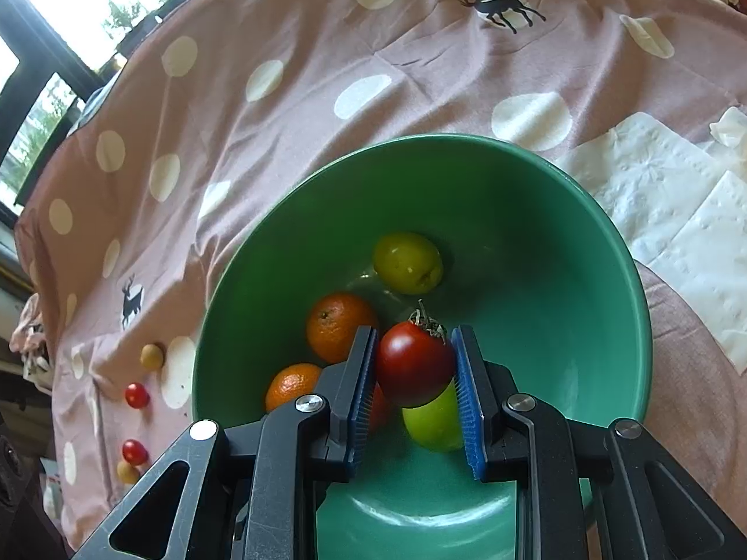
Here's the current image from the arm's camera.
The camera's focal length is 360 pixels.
How wide is the yellow-green fruit seen at 408,263 where the fingers would close on it? Answer in a sentence.
Answer:
The span of the yellow-green fruit seen at 408,263 from edge to edge is 4.0 cm.
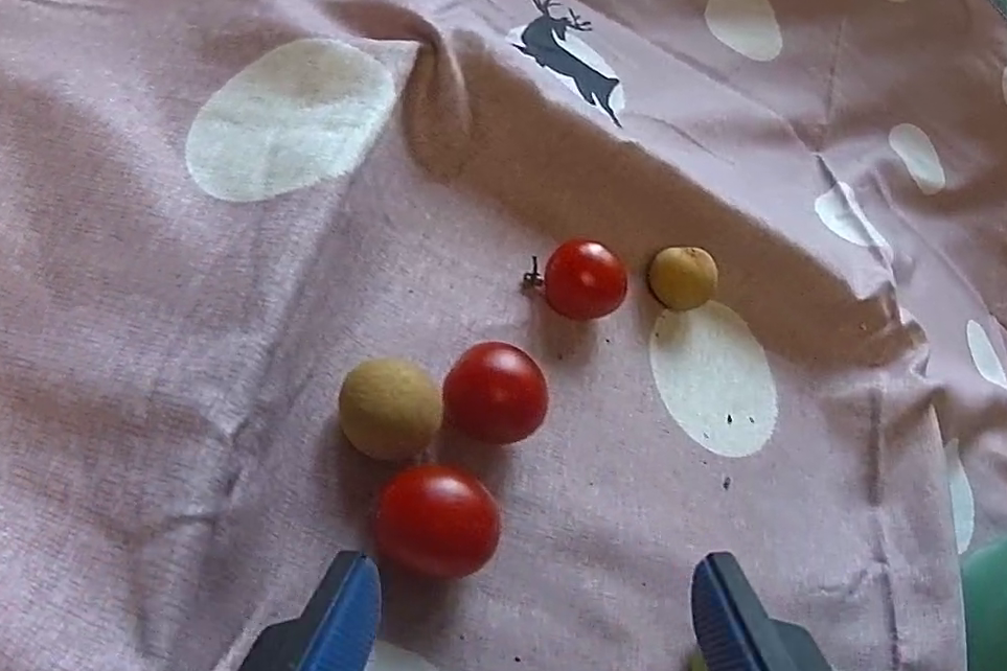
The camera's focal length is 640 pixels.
How wide is the red cherry tomato seen at 436,514 where the fingers would close on it? Answer in a sentence.
Answer:
The span of the red cherry tomato seen at 436,514 from edge to edge is 3.0 cm.
